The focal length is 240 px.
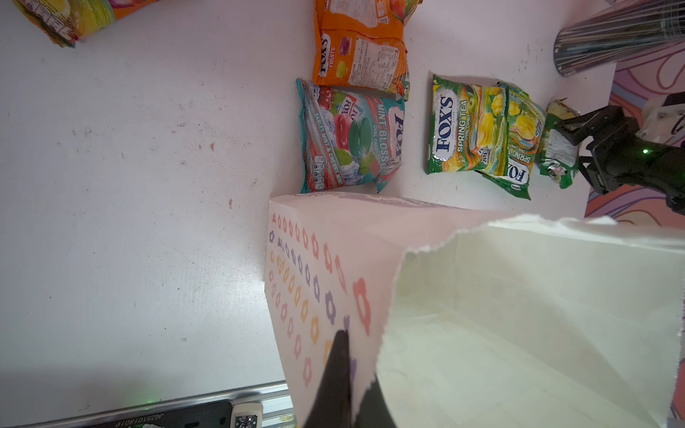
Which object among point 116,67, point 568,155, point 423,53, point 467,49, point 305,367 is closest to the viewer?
point 305,367

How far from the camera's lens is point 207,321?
0.299 m

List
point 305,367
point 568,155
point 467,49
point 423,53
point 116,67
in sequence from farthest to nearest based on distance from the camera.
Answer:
point 568,155 > point 467,49 > point 423,53 > point 116,67 > point 305,367

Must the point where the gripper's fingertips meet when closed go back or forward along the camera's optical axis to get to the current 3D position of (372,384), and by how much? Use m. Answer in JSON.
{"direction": "back", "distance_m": 0.028}

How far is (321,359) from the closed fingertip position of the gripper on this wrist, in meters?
0.012

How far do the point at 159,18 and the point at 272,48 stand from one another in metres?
0.111

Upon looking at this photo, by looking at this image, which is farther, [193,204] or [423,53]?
[423,53]

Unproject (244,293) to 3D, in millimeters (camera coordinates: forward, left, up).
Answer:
(311, 130, -101)

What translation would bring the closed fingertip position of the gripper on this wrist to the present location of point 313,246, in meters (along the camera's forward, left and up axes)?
(0.034, 0.016, 0.033)

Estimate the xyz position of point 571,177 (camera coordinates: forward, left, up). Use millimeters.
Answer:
(484, -460, 62)

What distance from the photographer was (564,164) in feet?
1.492

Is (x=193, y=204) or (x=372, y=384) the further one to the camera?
(x=193, y=204)

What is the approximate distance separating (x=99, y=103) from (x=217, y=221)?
152 mm

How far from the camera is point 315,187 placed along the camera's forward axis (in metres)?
0.295

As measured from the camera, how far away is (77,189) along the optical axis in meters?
0.238

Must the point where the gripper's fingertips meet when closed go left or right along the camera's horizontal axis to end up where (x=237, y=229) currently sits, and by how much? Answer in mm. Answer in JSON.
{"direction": "left", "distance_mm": 132}

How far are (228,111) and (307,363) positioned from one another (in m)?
0.267

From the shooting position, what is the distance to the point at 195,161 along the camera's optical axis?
0.892ft

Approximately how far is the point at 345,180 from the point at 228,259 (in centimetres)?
17.3

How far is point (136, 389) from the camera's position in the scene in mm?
287

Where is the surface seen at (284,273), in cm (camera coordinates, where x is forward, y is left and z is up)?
(17.5, 4.4, -4.3)

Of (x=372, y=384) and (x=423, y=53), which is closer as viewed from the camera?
(x=372, y=384)

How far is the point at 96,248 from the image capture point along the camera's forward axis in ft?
0.819

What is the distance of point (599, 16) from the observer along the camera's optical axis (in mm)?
417

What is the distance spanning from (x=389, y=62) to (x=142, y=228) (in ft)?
1.109

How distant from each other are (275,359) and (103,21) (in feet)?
1.298

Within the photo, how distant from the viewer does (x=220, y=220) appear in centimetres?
28.9
